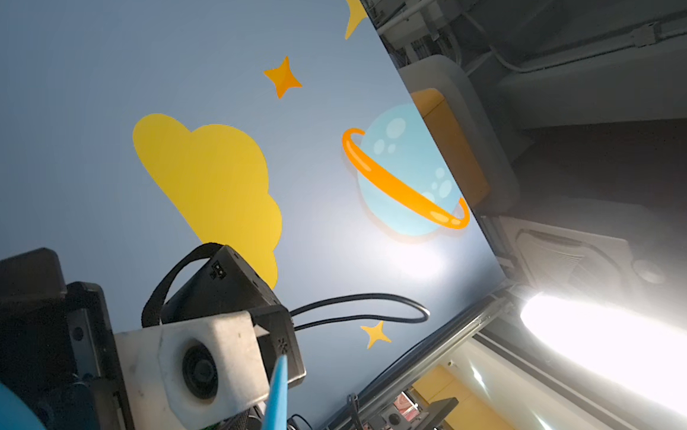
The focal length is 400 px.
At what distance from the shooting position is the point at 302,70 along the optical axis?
721 millimetres

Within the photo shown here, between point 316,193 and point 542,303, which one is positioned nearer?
point 316,193

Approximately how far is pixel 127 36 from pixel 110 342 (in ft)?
1.945

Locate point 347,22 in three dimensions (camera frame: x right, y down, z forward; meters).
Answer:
(-0.005, -0.292, 0.741)

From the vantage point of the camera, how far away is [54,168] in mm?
579

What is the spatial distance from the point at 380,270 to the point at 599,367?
0.368 metres

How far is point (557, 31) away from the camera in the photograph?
3276 mm

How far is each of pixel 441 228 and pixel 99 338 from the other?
2.640ft

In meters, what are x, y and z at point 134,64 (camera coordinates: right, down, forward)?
(-0.329, -0.220, 0.608)

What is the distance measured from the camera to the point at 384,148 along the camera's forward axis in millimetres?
810

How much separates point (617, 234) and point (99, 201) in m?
2.717

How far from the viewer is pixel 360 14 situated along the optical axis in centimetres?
74.8

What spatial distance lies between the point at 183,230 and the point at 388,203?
0.401 meters

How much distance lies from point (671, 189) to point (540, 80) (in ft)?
3.009

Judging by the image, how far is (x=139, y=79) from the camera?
61.5 cm

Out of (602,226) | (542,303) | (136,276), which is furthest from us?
(602,226)

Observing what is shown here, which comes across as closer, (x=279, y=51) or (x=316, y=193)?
(x=279, y=51)

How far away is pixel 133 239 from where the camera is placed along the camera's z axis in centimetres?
64.5

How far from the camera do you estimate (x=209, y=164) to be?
680mm

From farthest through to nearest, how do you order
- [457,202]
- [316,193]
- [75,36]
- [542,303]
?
[457,202], [542,303], [316,193], [75,36]

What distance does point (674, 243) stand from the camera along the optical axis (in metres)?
2.411

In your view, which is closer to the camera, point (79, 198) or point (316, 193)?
point (79, 198)

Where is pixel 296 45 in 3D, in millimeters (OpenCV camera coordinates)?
(-87, -256, 710)
